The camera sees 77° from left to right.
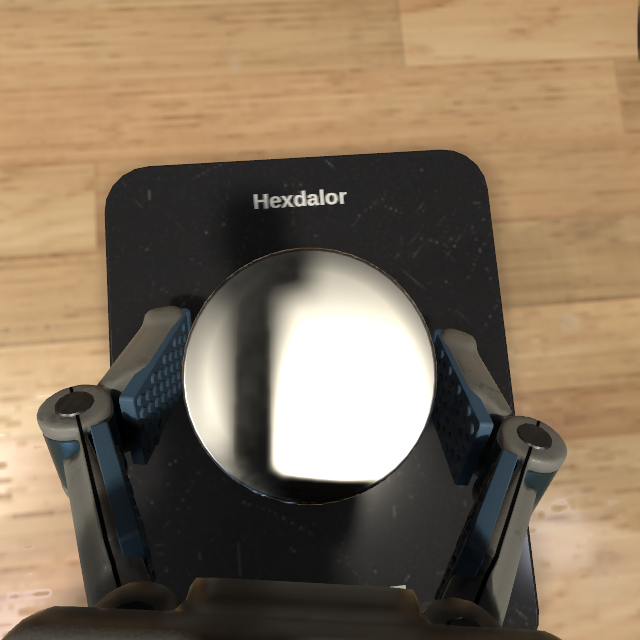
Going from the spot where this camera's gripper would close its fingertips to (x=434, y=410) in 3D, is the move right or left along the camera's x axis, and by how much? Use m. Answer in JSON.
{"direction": "right", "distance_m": 0.040}

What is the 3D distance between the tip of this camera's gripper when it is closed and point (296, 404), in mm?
49

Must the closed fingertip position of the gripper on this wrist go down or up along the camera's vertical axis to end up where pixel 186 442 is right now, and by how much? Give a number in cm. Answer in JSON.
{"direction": "down", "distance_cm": 3.8}

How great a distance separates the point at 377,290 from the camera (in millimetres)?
90

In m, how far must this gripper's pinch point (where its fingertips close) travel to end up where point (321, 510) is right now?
0.072

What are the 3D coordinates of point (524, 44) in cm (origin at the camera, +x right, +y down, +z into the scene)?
(10.5, -14.2, 20.8)

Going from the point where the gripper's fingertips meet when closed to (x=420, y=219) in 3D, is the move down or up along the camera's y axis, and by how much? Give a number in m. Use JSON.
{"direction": "up", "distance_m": 0.057}

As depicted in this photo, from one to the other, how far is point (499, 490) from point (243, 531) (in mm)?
117

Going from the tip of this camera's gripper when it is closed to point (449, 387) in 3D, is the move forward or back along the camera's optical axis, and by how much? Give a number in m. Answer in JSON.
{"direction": "back", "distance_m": 0.018}

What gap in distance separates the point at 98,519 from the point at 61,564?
5.81 inches

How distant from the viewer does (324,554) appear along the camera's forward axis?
6.46 inches

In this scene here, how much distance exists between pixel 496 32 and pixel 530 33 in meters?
0.018

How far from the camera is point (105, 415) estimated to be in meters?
0.091

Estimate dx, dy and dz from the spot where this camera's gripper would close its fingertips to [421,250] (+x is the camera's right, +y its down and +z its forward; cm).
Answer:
(4.8, -4.3, 4.2)

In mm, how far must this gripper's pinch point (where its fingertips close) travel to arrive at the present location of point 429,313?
66

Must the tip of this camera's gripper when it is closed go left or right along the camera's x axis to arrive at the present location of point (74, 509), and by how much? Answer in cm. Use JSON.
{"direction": "left", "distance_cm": 4.5}

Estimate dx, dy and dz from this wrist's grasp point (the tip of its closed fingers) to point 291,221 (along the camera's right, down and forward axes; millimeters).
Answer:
(-9, -56, 40)

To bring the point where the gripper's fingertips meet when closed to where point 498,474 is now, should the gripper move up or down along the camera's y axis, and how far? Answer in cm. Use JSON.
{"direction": "down", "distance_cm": 2.0}

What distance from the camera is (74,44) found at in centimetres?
19.8

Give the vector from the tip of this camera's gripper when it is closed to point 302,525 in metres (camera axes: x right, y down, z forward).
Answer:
(-0.004, 0.071, 0.029)
